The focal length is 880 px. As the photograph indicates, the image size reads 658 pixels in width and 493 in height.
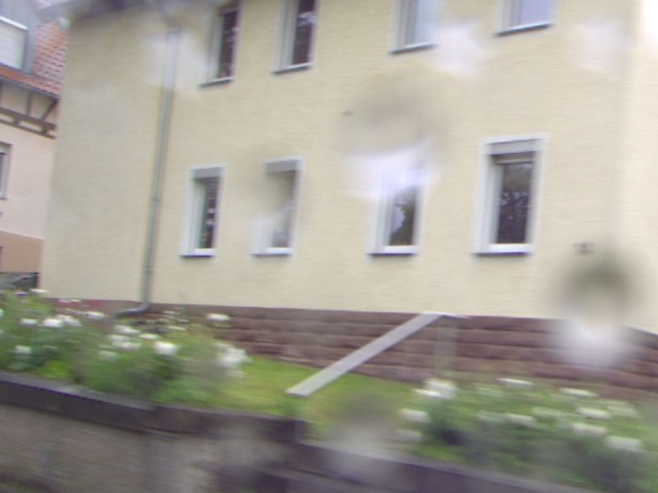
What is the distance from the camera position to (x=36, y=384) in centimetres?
753

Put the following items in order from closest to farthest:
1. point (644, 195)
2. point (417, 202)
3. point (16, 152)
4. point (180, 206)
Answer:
point (644, 195), point (417, 202), point (180, 206), point (16, 152)

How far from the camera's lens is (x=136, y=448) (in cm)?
634

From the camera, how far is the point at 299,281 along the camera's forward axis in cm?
1410

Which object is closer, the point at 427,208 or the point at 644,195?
the point at 644,195

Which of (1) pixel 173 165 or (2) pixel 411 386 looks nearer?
(2) pixel 411 386

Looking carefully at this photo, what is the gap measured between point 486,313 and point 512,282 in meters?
0.54

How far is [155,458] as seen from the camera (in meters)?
6.19

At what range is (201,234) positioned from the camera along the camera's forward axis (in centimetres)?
1653

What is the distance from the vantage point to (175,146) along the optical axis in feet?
55.9

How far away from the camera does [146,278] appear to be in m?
16.8

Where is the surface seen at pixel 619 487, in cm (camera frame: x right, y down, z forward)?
(157, 125, 456)

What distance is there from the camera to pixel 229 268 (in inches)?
604

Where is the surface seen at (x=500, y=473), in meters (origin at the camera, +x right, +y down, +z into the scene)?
(0.93, 1.20, 4.73)

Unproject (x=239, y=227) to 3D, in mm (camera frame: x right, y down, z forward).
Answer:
(-1388, -256, 15352)

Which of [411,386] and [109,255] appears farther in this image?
[109,255]

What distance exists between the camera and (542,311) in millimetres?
10893

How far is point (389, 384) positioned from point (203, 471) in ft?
18.4

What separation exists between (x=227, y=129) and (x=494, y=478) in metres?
12.0

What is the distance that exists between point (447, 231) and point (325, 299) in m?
2.43

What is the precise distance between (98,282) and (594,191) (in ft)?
33.3

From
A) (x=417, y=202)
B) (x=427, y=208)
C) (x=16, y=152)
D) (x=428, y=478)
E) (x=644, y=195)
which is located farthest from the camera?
(x=16, y=152)

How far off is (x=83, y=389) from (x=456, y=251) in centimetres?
616
